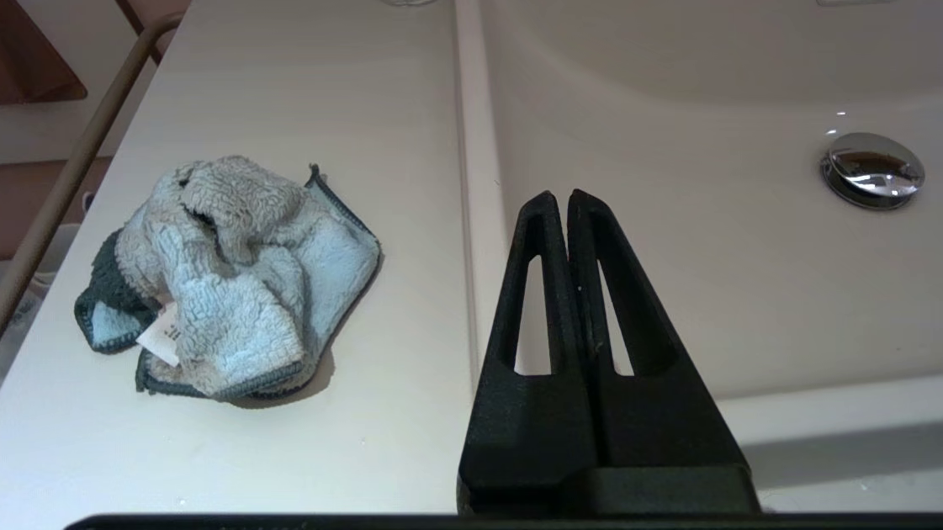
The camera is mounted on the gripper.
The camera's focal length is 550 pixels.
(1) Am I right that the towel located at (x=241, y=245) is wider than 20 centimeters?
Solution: no
